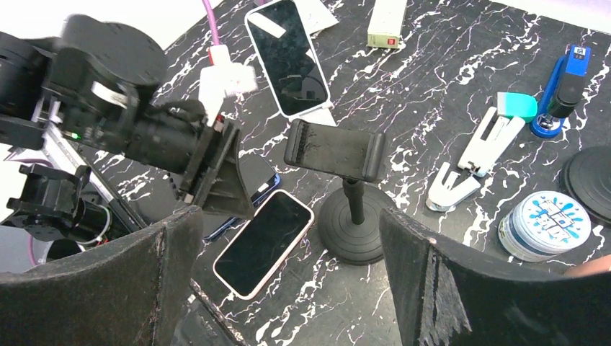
From the viewpoint of this photo, the spot at (x=332, y=232) is 42 cm away.
Of the spot at (x=166, y=291) and the spot at (x=331, y=65), the shallower in depth is the spot at (x=166, y=291).
The spot at (x=290, y=50) lies at a distance from the spot at (x=177, y=151) of about 22 cm.
Along the viewing axis, the spot at (x=203, y=65) lies beyond the spot at (x=177, y=151) by 34 cm.
From where the picture was taken, the spot at (x=298, y=219) is about 44 cm away.
From where the picture was taken, the spot at (x=290, y=50) is about 43 cm away.
